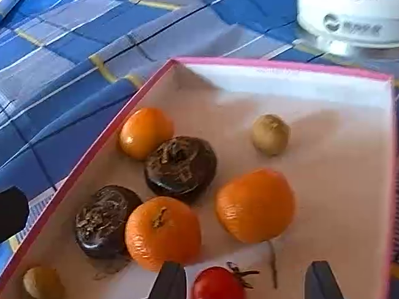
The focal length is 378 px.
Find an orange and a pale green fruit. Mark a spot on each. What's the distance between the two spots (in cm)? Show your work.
Orange: pixel (146, 132), depth ≈ 24.5 cm
Pale green fruit: pixel (270, 134), depth ≈ 24.1 cm
Offset across the image ≈ 8.2 cm
Depth offset = 24.5 - 24.1 = 0.4 cm
Total distance = √(offset across the image² + depth offset²) = √(8.2² + 0.4²) = 8.2 cm
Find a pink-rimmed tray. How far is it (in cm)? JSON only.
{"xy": [388, 172], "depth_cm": 20.1}
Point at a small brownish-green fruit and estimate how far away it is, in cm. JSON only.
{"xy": [43, 285], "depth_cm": 17.3}
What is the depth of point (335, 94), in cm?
28.3
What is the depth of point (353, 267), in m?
0.186
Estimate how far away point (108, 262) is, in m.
0.203
